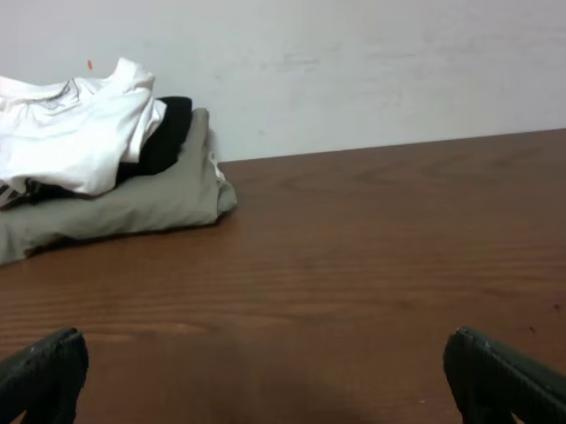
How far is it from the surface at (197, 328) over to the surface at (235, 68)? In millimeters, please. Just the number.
383
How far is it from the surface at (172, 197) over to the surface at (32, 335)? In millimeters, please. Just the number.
187
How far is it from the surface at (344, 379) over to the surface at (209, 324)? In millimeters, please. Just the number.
121
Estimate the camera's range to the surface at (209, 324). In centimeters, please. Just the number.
32
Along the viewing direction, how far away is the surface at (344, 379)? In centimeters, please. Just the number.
27
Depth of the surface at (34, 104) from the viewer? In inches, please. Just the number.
16
